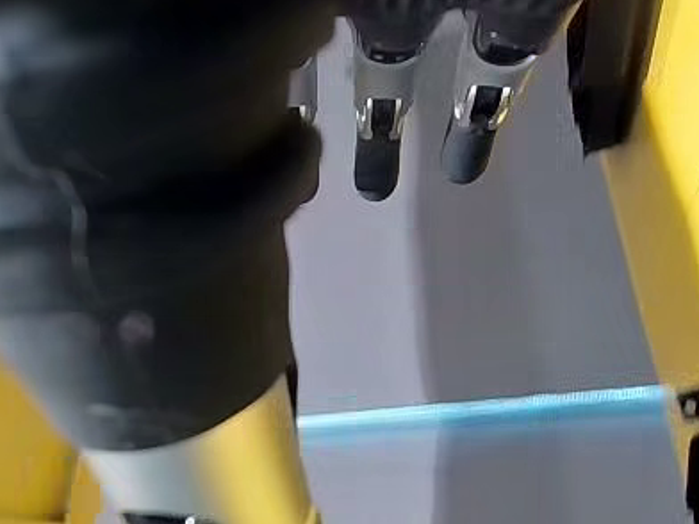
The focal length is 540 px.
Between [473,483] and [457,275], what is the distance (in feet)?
1.102

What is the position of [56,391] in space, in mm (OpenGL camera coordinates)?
(-38, -17, -68)

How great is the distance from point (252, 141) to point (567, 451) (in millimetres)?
806

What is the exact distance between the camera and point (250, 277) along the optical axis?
6.7 cm

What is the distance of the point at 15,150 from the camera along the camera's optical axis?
0.051 metres

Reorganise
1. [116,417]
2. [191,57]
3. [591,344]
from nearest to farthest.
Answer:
[191,57], [116,417], [591,344]

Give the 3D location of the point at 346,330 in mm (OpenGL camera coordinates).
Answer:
(-4, -124, -956)

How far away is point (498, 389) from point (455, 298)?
16.8 centimetres

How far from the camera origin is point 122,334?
0.211 feet

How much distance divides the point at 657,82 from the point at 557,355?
0.426 metres

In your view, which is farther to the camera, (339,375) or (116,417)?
(339,375)

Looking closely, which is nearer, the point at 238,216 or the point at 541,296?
the point at 238,216

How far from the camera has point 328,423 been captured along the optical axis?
0.890m

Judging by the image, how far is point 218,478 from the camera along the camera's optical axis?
79 mm

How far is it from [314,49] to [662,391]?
2.725ft

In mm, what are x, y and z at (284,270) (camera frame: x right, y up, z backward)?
(-9, -1, -76)

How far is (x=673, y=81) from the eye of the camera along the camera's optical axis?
48.5cm

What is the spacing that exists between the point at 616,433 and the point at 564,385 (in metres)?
0.091

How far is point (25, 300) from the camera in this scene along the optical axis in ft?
0.194

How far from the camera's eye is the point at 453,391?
84.3 centimetres

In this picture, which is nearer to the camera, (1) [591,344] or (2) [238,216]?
(2) [238,216]

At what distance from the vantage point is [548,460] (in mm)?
750

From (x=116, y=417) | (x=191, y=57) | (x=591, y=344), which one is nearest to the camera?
(x=191, y=57)
